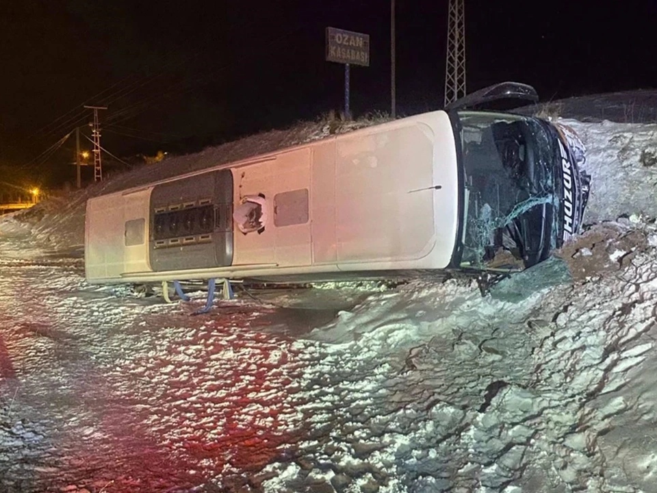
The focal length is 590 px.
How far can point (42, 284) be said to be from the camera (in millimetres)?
12168

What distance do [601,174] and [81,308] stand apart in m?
8.56

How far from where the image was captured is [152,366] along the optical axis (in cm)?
714

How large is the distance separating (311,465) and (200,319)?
4.84 metres

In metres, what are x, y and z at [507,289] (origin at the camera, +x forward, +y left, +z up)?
(6.88, -2.13, -0.52)

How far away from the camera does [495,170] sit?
6.50 meters

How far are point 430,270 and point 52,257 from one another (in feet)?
45.1

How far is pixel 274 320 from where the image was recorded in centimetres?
829

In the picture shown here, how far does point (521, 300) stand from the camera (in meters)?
6.54

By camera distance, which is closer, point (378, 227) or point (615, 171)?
point (378, 227)

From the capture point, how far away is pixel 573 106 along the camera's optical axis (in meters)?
13.2

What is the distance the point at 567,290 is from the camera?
20.4ft

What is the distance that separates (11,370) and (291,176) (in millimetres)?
3982

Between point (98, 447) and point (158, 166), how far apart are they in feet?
76.7

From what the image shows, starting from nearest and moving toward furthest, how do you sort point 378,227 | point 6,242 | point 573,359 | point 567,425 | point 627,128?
1. point 567,425
2. point 573,359
3. point 378,227
4. point 627,128
5. point 6,242

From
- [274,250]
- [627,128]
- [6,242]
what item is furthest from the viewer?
[6,242]

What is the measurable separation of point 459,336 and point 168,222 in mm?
4921

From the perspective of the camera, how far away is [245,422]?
17.3 feet

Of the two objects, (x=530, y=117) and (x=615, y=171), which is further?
(x=615, y=171)

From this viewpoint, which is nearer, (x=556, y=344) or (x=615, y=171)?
(x=556, y=344)

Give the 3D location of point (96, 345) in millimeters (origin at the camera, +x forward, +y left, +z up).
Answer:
(8123, 3072, -1317)

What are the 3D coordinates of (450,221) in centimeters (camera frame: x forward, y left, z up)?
(570, -119, 24)

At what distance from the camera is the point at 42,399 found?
6.34 meters
